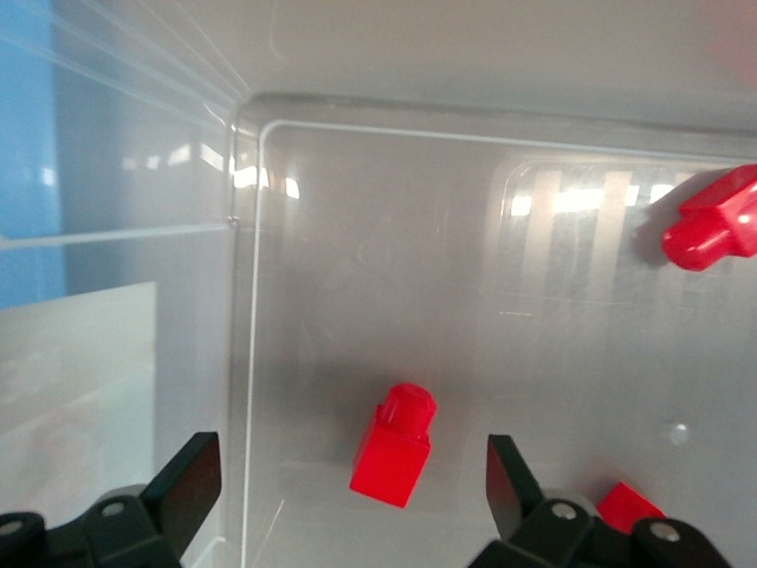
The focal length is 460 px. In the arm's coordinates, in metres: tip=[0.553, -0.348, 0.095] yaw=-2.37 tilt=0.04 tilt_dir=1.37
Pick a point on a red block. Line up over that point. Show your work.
Red block: pixel (395, 446)
Where the gripper would land: (370, 378)
Gap right in the picture ~ 0.014 m
Gap up in the picture ~ -0.022 m
Picture right, in the arm's axes = (cos(yaw), sin(yaw)) = (cos(-2.37), sin(-2.37)) = (-0.717, -0.697)
Picture up, in the arm's axes = (-sin(yaw), cos(yaw)) = (0.697, -0.717)
Move = gap right * picture right + gap up * picture up = 0.014 * (-0.717, -0.697) + (-0.022) * (0.697, -0.717) = (-0.025, 0.006) m
New position = tip + move = (0.553, -0.348) + (-0.025, 0.006) = (0.528, -0.342) m
Distance to move = sqrt((-0.025)**2 + 0.006**2) = 0.026 m
Lined up already (within 0.02 m)? 0.026 >= 0.02, so no
